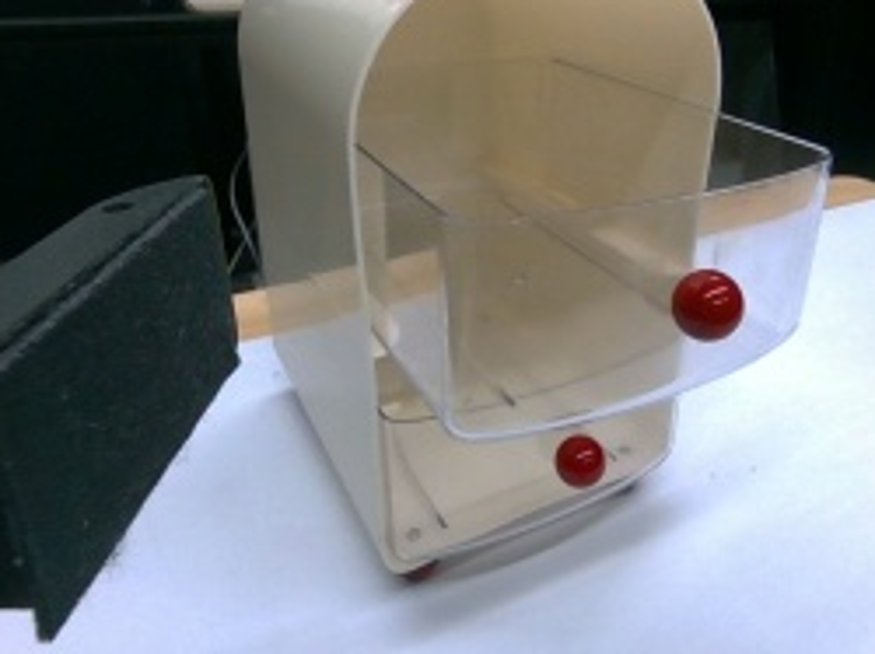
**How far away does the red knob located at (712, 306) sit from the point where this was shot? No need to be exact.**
18 cm

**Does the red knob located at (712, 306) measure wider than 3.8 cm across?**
no

